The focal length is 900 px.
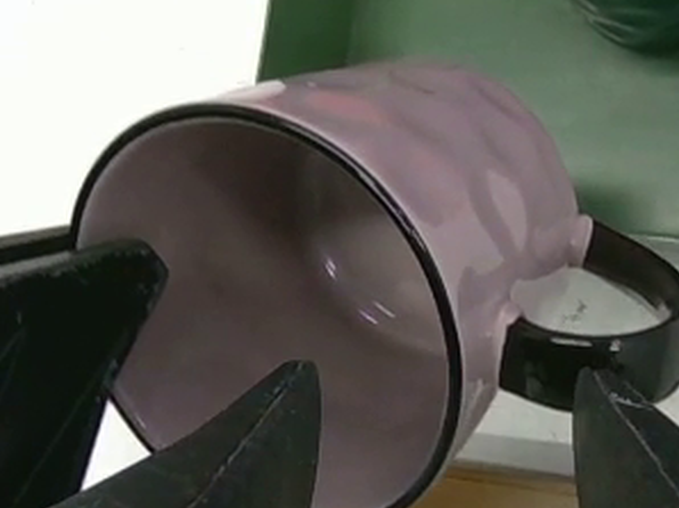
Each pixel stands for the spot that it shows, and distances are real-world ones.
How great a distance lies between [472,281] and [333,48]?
0.233 metres

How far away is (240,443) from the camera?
10.7 centimetres

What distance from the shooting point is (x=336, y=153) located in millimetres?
152

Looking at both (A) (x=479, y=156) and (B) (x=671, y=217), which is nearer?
(A) (x=479, y=156)

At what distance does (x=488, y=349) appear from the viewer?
0.157m

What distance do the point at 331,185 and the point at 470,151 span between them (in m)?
0.055

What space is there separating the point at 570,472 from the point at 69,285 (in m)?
0.219

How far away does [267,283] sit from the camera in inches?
8.85

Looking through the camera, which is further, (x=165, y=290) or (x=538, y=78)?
(x=538, y=78)

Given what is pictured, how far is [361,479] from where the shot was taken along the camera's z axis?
0.185m

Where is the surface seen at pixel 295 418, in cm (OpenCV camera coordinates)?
(-0.6, 2.3, 12.9)

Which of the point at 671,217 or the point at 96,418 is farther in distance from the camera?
the point at 671,217

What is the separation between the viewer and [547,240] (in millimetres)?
183

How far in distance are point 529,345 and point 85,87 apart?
1.116 ft

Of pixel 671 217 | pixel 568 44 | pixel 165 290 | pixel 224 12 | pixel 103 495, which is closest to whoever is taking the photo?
pixel 103 495

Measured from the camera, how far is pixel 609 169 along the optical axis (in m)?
0.330

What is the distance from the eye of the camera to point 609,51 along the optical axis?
13.15 inches

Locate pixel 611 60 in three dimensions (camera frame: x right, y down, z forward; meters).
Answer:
(0.104, -0.074, 0.333)

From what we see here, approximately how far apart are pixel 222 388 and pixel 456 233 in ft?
0.264

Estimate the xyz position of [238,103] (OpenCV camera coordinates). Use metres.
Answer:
(-0.017, -0.026, 0.161)

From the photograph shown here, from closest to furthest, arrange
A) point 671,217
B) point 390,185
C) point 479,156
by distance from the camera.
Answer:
1. point 390,185
2. point 479,156
3. point 671,217

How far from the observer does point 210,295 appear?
0.215m
